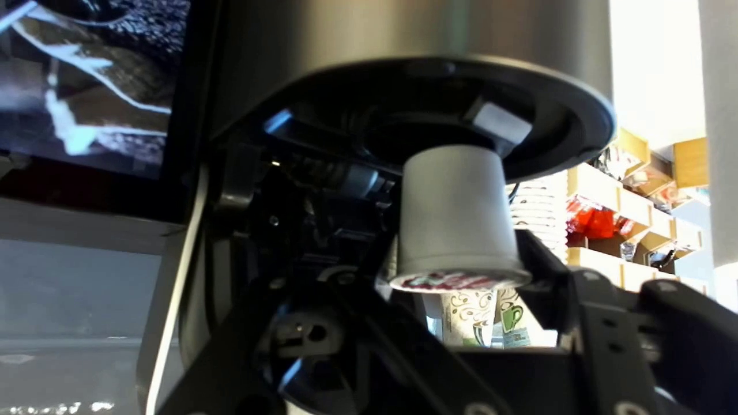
<question>Which of the surface at (618,381) or the surface at (6,117) is the shorter distance from the camera?</question>
<answer>The surface at (618,381) is the nearer one.</answer>
<question>Which of the surface at (678,253) or the surface at (189,242) is the shorter distance from the camera?</question>
<answer>The surface at (189,242) is the nearer one.</answer>
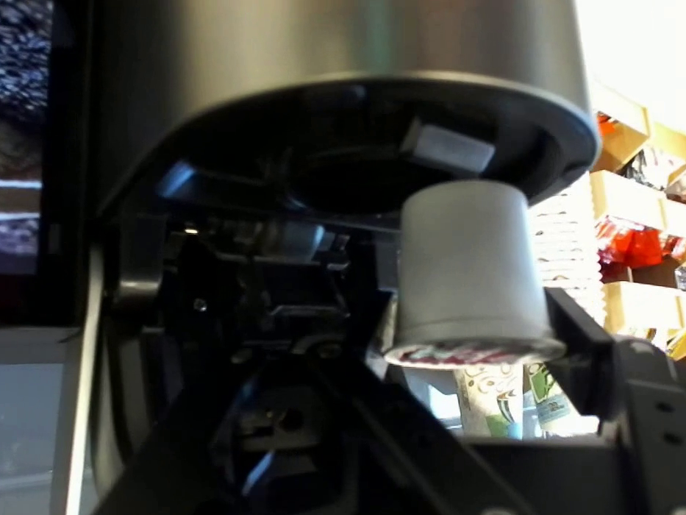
<question>Which of the surface at (653,112) or the surface at (288,18) is the shorter distance from the camera?</question>
<answer>The surface at (288,18) is the nearer one.</answer>
<question>Which of the surface at (410,441) or the surface at (452,286) is the shorter distance from the camera?</question>
<answer>The surface at (410,441) is the nearer one.</answer>
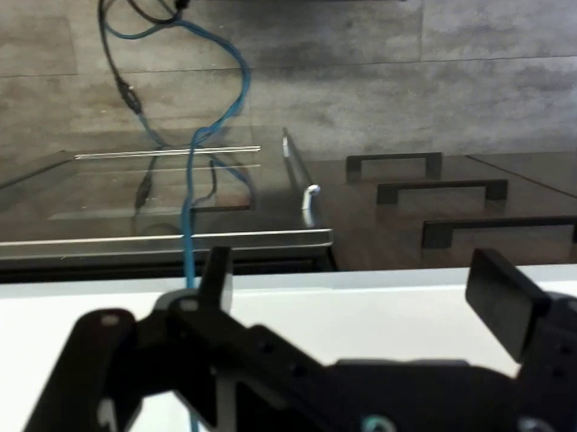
<question>Which of the surface at (443,36) or the surface at (235,174) is the shorter distance from the camera?</question>
<answer>The surface at (235,174) is the nearer one.</answer>
<question>Which of the surface at (540,270) or the surface at (118,134) is the shorter distance from the camera?</question>
<answer>The surface at (540,270) is the nearer one.</answer>
